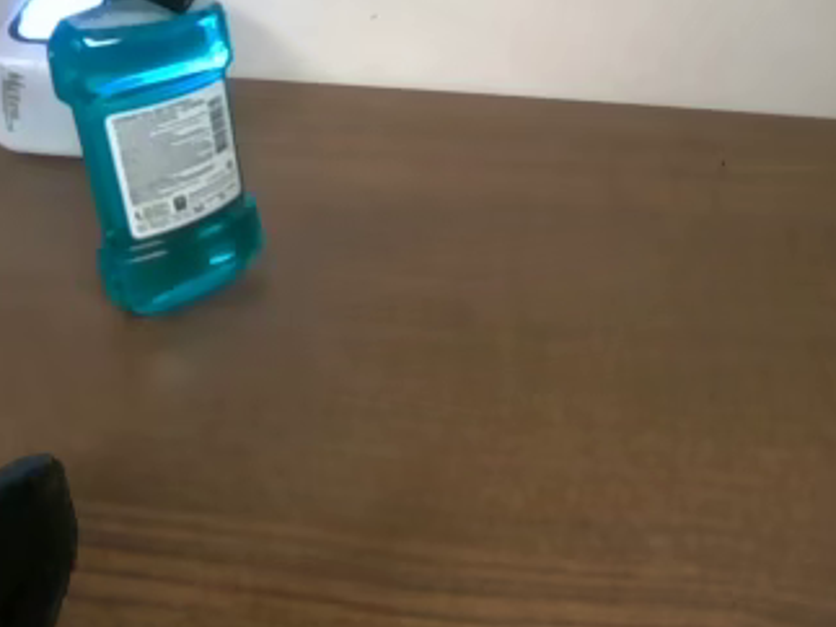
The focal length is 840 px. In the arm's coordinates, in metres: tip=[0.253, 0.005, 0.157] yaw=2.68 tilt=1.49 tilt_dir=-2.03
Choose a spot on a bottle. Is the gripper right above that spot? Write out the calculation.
Bottle: pixel (135, 55)
Spot straight below the gripper: below the picture
Error right in the picture ≈ -0.130 m
Error up in the picture ≈ 0.236 m
Picture right, in the arm's axes = (cos(yaw), sin(yaw)) = (cos(2.68), sin(2.68)) = (-0.895, 0.445)
Picture up, in the arm's axes = (-sin(yaw), cos(yaw)) = (-0.445, -0.895)
Move = error right × picture right + error up × picture up = -0.130 × (-0.895, 0.445) + 0.236 × (-0.445, -0.895) = (0.011, -0.269) m
New position = tip + move = (0.253, 0.005) + (0.011, -0.269) = (0.264, -0.264) m
Distance to move = √(0.011² + (-0.269)²) = 0.269 m
Lined up (within 0.02 m)? 0.269 ≥ 0.02, so no
